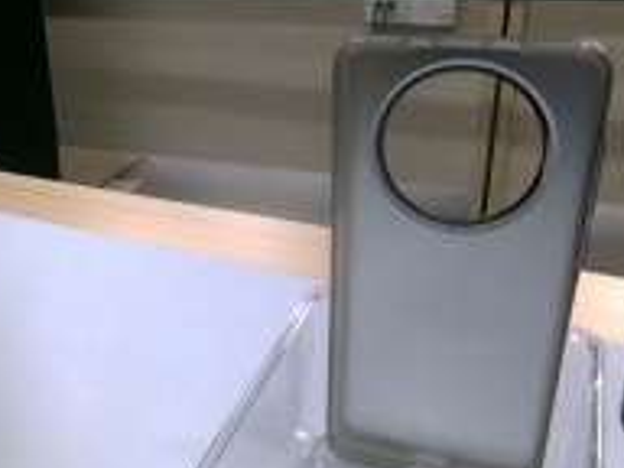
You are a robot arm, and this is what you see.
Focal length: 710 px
<question>Estimate the camera's range to the phone case at (466, 264). Give it in centimeters. A rough figure will do. Digits only.</question>
<answer>24</answer>
<question>please estimate depth for the spot at pixel (381, 1)
Give it in centimeters. A rough figure will do. Digits only.</question>
<answer>139</answer>
<question>Depth estimate for the spot at pixel (622, 245), please. Give it in centimeters. A rough figure will do. Digits only.</question>
<answer>183</answer>
